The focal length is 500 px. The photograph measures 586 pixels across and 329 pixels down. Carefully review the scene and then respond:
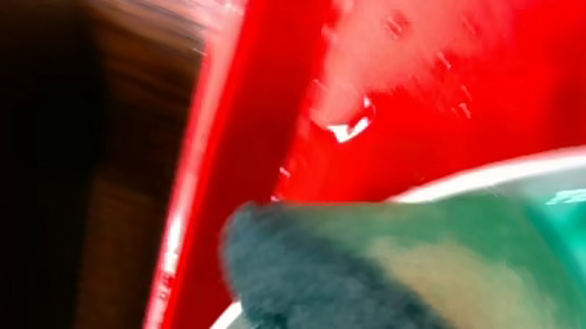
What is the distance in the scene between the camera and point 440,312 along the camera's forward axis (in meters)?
0.070

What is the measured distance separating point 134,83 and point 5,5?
3.2 cm

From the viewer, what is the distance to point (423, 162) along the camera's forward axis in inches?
3.55

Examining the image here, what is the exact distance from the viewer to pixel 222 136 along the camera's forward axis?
0.088 m

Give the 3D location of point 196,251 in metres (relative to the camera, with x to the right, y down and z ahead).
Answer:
(-0.018, 0.016, 0.094)

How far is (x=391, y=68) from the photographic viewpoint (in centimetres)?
8.9

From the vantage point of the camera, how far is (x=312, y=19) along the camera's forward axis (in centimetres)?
8.9

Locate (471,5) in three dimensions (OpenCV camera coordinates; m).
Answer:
(0.030, -0.027, 0.082)

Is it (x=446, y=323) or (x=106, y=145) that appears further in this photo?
(x=106, y=145)

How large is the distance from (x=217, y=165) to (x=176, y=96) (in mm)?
23

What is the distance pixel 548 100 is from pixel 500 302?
1.36 inches

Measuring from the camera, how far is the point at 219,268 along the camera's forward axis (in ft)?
0.326

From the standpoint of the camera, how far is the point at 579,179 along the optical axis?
77 mm

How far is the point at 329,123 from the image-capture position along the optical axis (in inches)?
3.71

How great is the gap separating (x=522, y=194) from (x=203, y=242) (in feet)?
0.189

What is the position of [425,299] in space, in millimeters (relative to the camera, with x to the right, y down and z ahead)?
(19, 20, 71)

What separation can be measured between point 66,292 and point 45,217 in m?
0.019

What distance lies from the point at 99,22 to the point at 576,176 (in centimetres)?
9.5

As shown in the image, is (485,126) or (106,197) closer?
(485,126)

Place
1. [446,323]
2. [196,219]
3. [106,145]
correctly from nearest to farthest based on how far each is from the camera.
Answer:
[446,323] < [196,219] < [106,145]

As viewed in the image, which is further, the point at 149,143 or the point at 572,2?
the point at 149,143

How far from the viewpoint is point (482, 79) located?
0.275ft

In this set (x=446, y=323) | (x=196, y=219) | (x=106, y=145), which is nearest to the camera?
(x=446, y=323)
